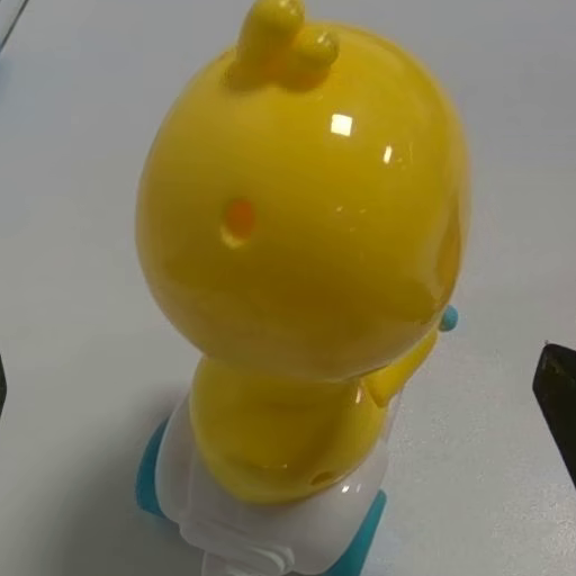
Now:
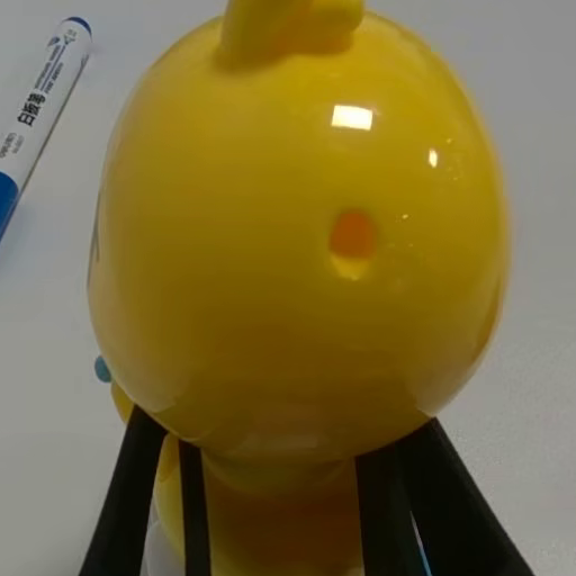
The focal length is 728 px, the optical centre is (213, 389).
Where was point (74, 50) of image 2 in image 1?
out of view
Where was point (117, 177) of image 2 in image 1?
moved
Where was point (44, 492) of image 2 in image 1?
[18, 305]
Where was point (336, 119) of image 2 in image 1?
moved
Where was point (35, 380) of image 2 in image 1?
[12, 212]
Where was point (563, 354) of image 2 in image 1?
[491, 204]
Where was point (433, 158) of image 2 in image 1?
moved
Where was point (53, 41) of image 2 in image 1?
out of view
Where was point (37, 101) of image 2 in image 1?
out of view
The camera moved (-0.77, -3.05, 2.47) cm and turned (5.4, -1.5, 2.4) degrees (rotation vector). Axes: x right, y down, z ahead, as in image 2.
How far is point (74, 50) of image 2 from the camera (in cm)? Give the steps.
In image 1: out of view, so can't triangulate
Depth: about 30.7 cm
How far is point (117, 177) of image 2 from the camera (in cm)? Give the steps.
In image 1: it moved, so can't triangulate
Depth: about 8.5 cm
